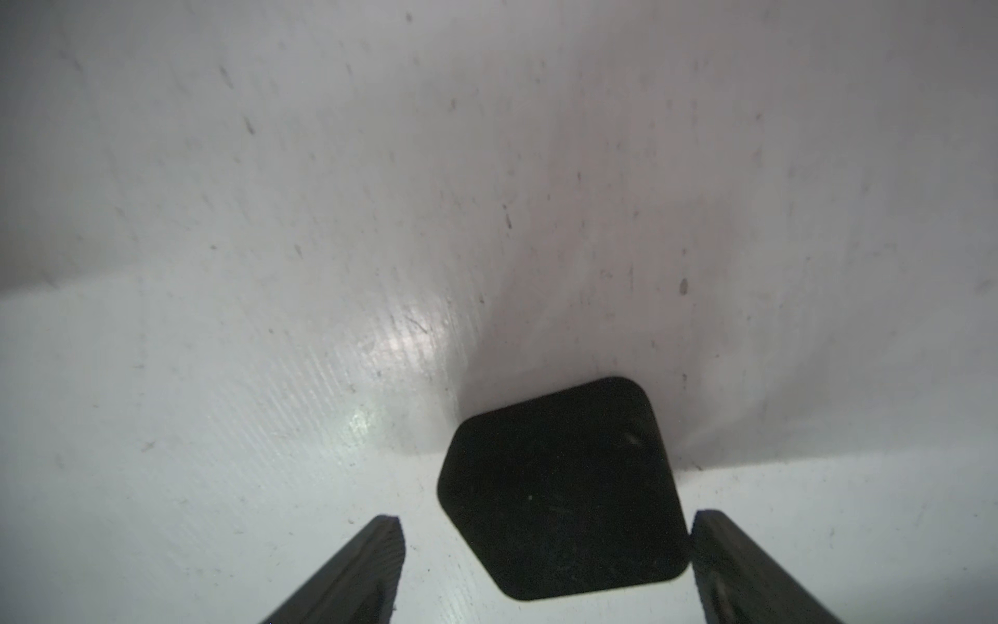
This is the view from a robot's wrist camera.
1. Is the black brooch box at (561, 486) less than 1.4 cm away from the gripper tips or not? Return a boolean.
false
